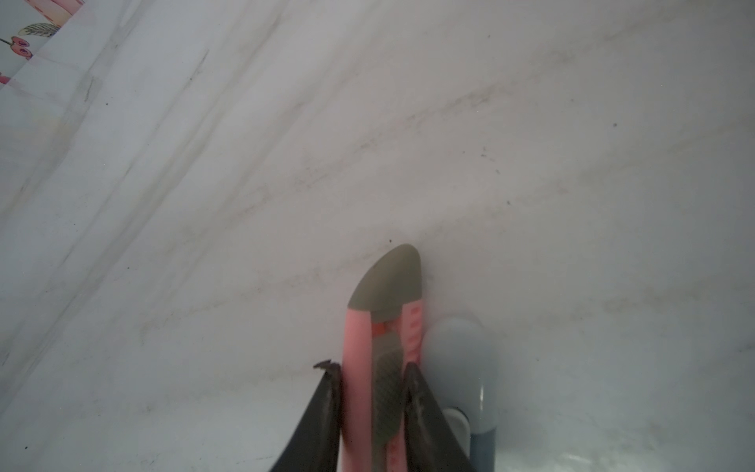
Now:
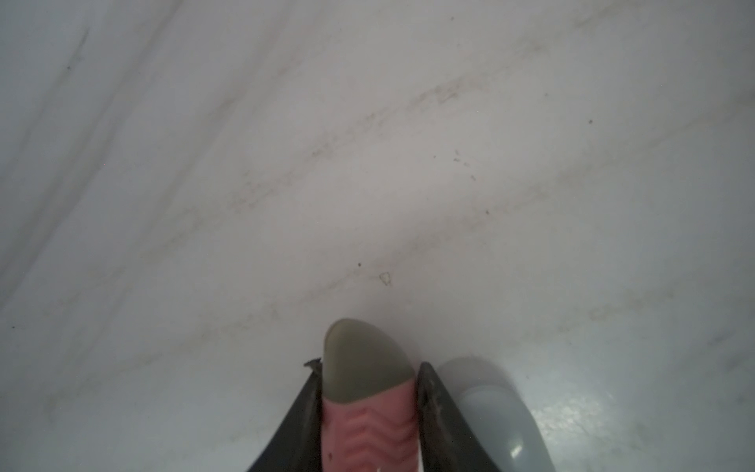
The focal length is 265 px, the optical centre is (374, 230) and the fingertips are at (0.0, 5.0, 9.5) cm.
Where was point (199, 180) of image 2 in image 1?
[271, 164]
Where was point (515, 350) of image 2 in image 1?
[526, 331]
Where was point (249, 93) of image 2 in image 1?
[316, 97]
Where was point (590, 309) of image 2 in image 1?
[603, 301]
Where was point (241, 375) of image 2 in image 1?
[285, 324]
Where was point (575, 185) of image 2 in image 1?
[594, 183]
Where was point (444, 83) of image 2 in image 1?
[477, 90]
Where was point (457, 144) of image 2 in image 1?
[485, 142]
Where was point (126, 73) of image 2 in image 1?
[229, 82]
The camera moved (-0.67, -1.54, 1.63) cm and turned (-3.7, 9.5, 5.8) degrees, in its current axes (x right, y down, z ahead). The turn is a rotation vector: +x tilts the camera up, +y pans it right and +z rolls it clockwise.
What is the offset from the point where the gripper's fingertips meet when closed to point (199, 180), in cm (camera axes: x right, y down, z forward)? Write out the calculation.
Same point in image 1: (271, 164)
Lens distortion: small, but non-square pixels can throw off triangulation
Depth by eye ≈ 11.5 cm
Right of the camera ≈ -7.6 cm
Down from the camera ≈ -2.0 cm
Offset = (right, down, depth) - fingertips = (-7.6, -2.0, 11.5) - (0.0, 5.0, 9.5) = (-7.6, -7.0, 2.0) cm
Between the fingers? no
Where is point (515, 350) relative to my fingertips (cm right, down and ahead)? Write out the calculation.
Same point in image 1: (526, 331)
Lens distortion: small
Without the rotation = (526, 331) rotated by (3.7, -9.5, -5.8) degrees = (477, 293)
Disparity in y = 293 - 350 = -57 px
Pixels from centre = 293 - 230 = 63 px
Depth = (focal length × move down - pixels from centre × move ahead) / disparity = (265 × (-1.54) - 63 × 1.63) / (-57) = (-408.1 - 102.69) / (-57) = -510.79 / (-57) = 9.0 cm
Right of the camera ≈ 4.8 cm
Down from the camera ≈ 3.8 cm
Offset = (right, down, depth) - fingertips = (4.8, 3.8, 9.0) - (0.0, 5.0, 9.5) = (4.8, -1.2, -0.5) cm
Between the fingers? maybe
